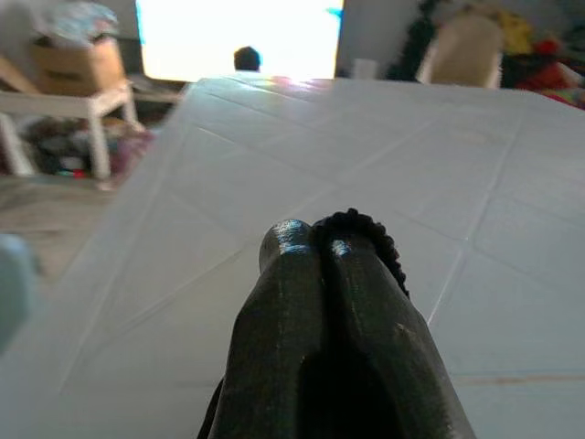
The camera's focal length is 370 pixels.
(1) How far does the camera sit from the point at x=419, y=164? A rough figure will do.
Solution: ~34 cm.
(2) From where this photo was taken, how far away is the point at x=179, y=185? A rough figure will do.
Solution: ~27 cm.
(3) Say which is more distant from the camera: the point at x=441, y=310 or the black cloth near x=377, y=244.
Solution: The point at x=441, y=310.
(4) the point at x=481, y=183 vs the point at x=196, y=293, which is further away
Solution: The point at x=481, y=183.
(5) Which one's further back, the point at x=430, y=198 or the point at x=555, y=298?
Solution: The point at x=430, y=198.
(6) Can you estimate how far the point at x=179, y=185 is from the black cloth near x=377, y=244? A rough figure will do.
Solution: ~21 cm.
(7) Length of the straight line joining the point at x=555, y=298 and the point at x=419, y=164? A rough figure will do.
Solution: ~17 cm.
